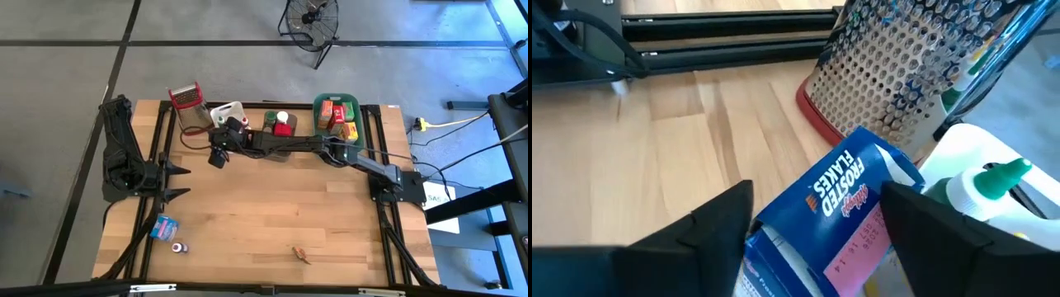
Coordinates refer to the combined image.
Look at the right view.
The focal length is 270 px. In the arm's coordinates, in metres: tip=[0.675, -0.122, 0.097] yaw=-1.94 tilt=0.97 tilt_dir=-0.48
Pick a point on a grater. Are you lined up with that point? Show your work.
Grater: pixel (904, 66)
Where the gripper would land, going straight down: (820, 192)
Gap right in the image ≈ 0.073 m
Gap up in the image ≈ 0.114 m
Image right, in the arm's axes = (cos(yaw), sin(yaw)) = (cos(-1.94), sin(-1.94)) = (-0.361, -0.933)
Image up, in the arm's axes = (-sin(yaw), cos(yaw)) = (0.933, -0.361)
Move = gap right * image right + gap up * image up = 0.073 * (-0.361, -0.933) + 0.114 * (0.933, -0.361) = (0.080, -0.109) m
Goal = tip + move = (0.675, -0.122) + (0.080, -0.109) = (0.755, -0.231) m
Length of the move = sqrt(0.080^2 + (-0.109)^2) = 0.135 m
Lined up (within 0.02 m)? 0.135 >= 0.02, so no
